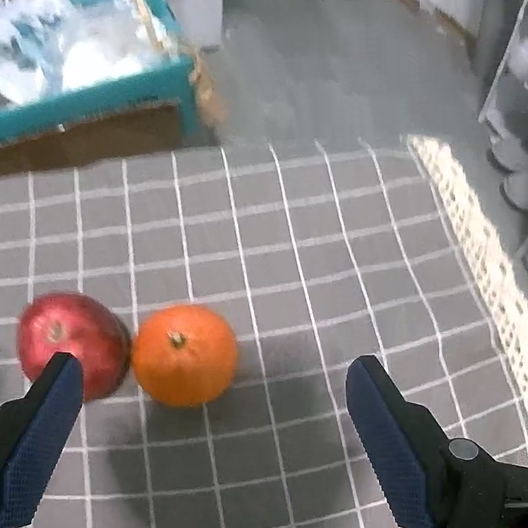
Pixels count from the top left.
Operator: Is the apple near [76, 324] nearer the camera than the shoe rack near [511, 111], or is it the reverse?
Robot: The apple is in front.
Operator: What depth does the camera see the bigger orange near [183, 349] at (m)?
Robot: Roughly 0.231 meters.
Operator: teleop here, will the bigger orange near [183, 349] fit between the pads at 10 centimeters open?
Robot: Yep.
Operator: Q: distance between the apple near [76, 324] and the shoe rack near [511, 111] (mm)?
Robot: About 1175 millimeters, straight-line.
